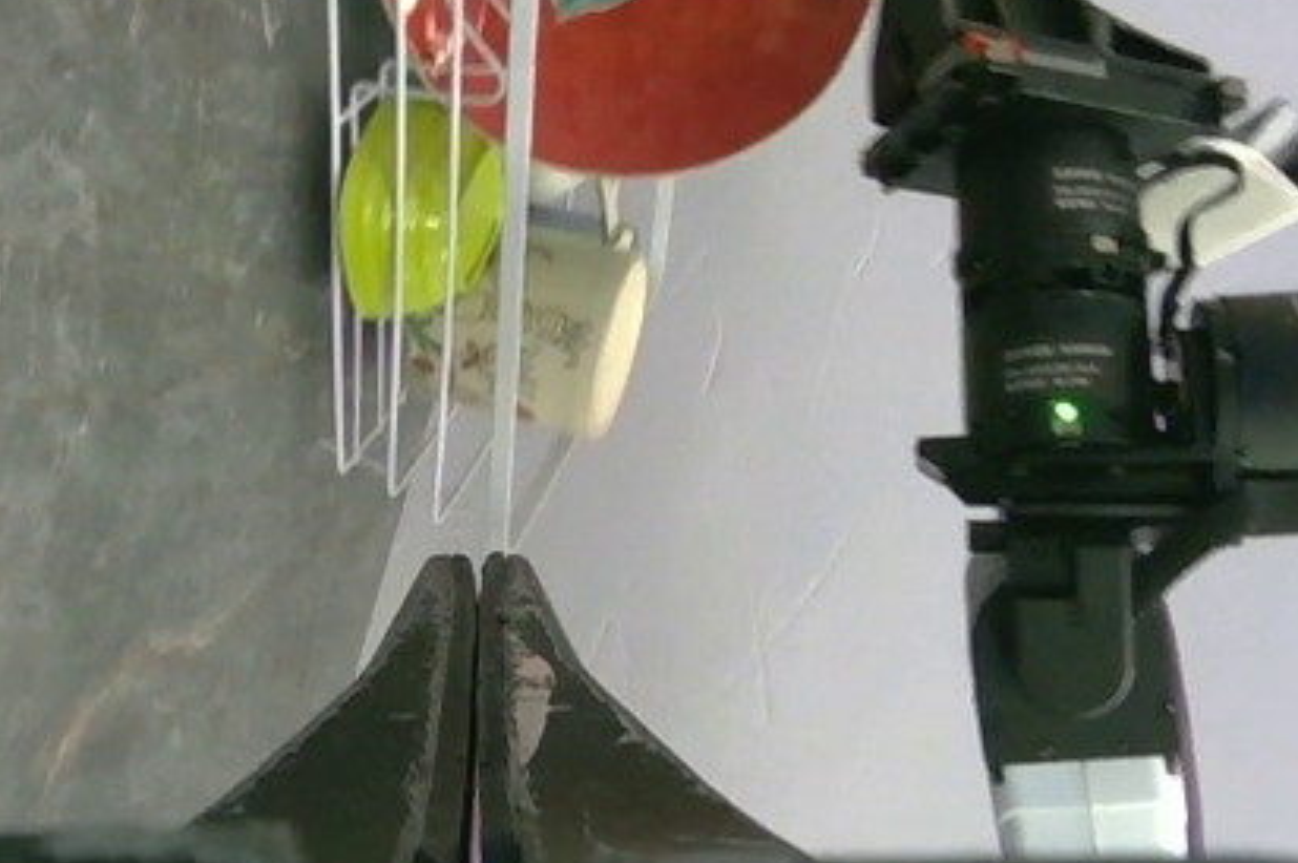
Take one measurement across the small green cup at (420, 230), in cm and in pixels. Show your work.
Physical span ≈ 9.9 cm
Edge pixels: (420, 99), (420, 316)
Span in the image = 316 − 99 = 217 px
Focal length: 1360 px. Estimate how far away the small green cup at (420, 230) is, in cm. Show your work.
Depth = focal length × physical span ÷ span in the image = 1360 × 9.9 ÷ 217 = 62.0 cm
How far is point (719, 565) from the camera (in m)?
0.87
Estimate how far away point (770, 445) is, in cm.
87.6
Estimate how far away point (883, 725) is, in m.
0.83
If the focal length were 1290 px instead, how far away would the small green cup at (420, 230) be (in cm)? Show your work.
Depth = focal length × physical span ÷ span in the image = 1290 × 9.9 ÷ 217 = 58.9 cm
